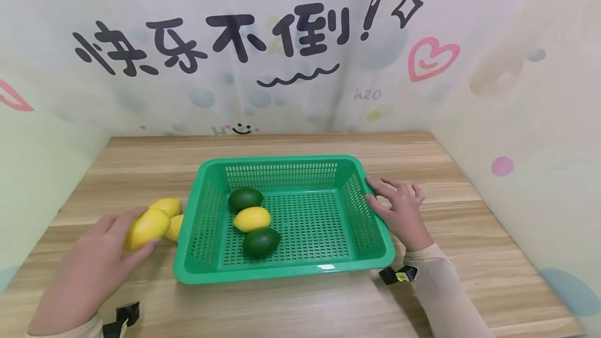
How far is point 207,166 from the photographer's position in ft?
1.502

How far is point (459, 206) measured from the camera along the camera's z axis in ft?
1.865

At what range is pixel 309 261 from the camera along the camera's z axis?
1.459ft

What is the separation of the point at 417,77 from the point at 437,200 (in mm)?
367

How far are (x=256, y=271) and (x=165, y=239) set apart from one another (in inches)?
9.00

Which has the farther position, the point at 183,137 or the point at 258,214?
the point at 183,137

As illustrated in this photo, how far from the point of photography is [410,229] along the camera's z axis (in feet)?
1.231

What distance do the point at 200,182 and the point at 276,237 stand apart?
190mm

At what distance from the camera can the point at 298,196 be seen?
0.547 meters

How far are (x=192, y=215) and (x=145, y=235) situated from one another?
72mm

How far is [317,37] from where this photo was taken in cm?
46.7

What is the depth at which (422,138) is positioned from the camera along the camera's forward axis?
75.6cm

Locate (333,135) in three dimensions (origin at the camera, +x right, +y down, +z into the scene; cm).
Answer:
(10.5, -12.0, 74.1)

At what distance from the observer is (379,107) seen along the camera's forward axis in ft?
2.229

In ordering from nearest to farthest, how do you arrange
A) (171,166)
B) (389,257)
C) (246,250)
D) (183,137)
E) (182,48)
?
(389,257), (246,250), (182,48), (171,166), (183,137)

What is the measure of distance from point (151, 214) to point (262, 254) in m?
0.207

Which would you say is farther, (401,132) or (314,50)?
(401,132)

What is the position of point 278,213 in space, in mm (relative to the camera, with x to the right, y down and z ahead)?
(-52, 113, 511)

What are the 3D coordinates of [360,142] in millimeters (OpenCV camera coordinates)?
(190, -93, 724)

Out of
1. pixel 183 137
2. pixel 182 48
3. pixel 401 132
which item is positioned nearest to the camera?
pixel 182 48

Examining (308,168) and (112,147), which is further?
(112,147)

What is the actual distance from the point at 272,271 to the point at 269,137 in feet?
1.532

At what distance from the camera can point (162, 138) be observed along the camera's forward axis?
67.7 cm
